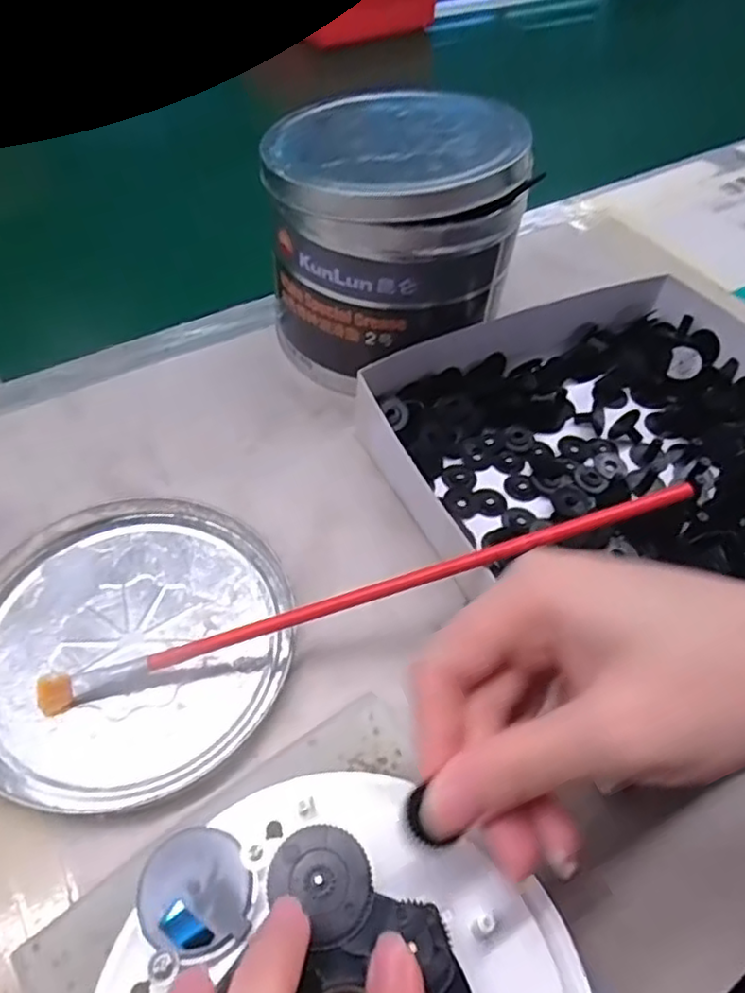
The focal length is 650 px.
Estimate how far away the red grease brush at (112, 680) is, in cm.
24.6
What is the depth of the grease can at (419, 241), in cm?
34.3
